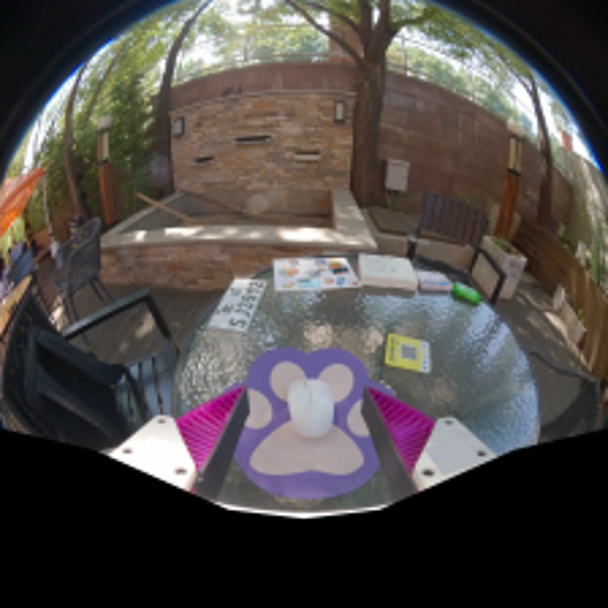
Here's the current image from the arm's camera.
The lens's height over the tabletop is 321 millimeters.
